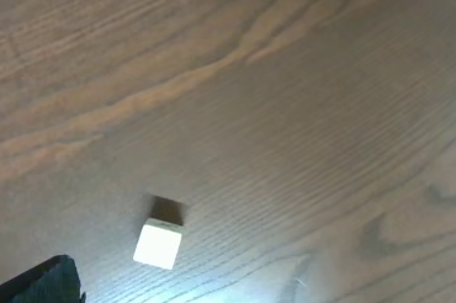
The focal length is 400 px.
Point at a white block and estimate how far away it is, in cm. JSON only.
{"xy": [154, 253], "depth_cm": 31.3}
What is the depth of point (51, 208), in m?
0.331
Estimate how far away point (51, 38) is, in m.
0.332
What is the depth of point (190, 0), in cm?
35.0
